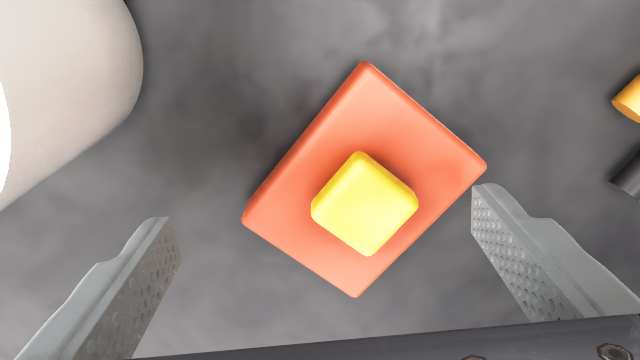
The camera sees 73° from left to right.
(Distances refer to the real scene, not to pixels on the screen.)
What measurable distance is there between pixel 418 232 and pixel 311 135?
6.7 cm

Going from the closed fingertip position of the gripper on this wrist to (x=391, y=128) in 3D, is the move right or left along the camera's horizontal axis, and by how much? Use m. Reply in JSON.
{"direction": "right", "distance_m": 0.029}

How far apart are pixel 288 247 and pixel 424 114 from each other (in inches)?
3.33

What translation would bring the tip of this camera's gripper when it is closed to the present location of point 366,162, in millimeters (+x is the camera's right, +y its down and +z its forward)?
(17, -23, 6)

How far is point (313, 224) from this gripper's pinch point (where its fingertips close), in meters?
0.033

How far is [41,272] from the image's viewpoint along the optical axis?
0.755ft

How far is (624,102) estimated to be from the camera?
0.186 m

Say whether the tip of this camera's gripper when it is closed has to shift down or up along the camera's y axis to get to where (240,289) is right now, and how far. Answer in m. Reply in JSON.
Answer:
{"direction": "down", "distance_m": 0.043}

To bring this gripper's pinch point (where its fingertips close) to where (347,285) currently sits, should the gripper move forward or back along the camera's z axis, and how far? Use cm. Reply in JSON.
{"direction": "forward", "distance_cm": 4.5}

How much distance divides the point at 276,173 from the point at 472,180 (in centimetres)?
8.5

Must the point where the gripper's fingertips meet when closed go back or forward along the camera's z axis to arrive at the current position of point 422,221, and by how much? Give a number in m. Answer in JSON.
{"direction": "forward", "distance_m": 0.032}

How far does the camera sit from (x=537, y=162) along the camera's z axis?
0.208 metres

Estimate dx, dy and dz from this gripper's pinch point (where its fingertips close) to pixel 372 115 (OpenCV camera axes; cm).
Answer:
(2.1, -4.3, 1.3)

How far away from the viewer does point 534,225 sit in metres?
0.125

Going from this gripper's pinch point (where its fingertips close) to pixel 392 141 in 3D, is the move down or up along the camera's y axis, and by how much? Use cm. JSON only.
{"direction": "up", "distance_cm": 3.3}

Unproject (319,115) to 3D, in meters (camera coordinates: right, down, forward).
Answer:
(0.000, -0.028, 0.190)

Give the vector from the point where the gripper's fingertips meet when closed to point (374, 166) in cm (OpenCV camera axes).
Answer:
(2.1, -2.2, 0.8)

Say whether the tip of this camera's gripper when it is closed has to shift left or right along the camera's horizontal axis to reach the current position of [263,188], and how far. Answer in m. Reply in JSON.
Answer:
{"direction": "left", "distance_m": 0.026}

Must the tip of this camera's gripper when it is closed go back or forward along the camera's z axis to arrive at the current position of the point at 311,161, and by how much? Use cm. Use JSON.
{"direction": "forward", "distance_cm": 2.1}

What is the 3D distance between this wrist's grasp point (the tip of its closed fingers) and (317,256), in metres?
0.043
